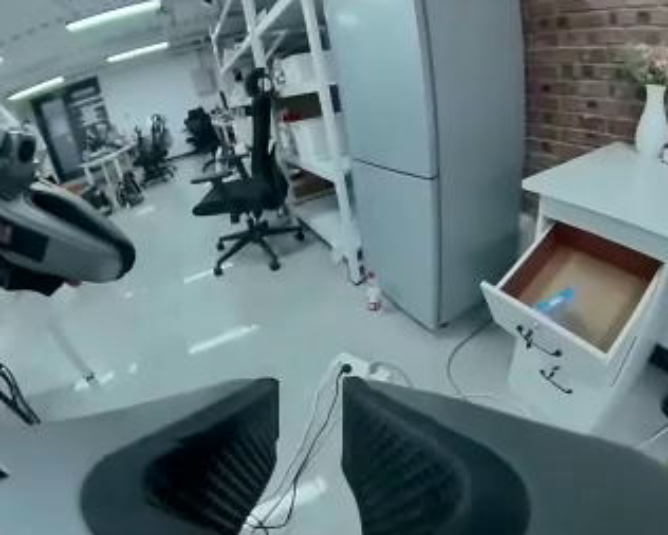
Measured in 3D, the distance from point x=354, y=136 to point x=351, y=267 is 0.75 m.
The photo places point x=586, y=263 at a depth of 0.79 m.
When point x=119, y=314 and point x=125, y=32 are compared by distance to the camera, the closer is point x=119, y=314.
In this image, the depth of point x=356, y=96 is roughly 1.20 m.
In the real scene, point x=119, y=314 and point x=356, y=96 are separated by 2.00 m, point to point.
Point x=225, y=352 lies at roughly 1.57 m from the camera.
In this image, the depth of point x=351, y=267 is roughly 1.82 m.
